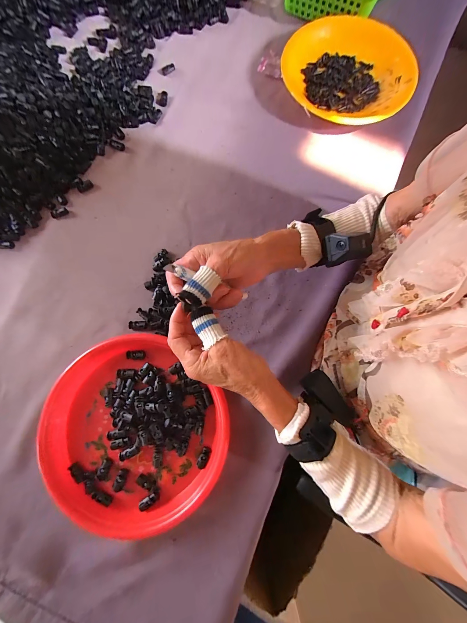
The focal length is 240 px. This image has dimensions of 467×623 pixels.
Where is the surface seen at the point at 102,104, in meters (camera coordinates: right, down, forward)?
(-0.239, -0.377, 0.438)

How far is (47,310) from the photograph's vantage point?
1.264 feet

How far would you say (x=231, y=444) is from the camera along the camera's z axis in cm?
35.6

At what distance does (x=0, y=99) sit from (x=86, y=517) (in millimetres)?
646

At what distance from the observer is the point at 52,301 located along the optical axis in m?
0.387

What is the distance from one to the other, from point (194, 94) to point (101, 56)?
22.7 cm

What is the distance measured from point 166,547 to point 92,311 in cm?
35.6

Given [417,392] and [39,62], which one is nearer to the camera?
[417,392]

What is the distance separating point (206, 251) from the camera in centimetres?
26.7

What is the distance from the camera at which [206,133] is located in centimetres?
45.3

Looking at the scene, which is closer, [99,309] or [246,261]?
[246,261]

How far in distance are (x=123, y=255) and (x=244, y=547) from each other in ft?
1.556

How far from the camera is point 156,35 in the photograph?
0.505 meters

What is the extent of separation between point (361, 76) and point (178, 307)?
0.604m

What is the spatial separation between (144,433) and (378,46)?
816mm

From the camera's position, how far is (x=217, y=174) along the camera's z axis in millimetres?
443

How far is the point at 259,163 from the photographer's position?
0.455 m

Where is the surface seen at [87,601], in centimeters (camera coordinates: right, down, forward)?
(-19.1, 38.0, 31.4)

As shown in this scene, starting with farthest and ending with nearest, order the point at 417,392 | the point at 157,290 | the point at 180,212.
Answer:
1. the point at 180,212
2. the point at 157,290
3. the point at 417,392

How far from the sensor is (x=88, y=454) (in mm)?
348

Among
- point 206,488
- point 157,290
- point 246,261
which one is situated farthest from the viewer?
point 157,290

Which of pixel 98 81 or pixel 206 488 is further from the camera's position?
pixel 98 81

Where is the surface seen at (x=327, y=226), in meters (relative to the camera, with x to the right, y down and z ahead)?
(0.122, -0.111, 0.313)
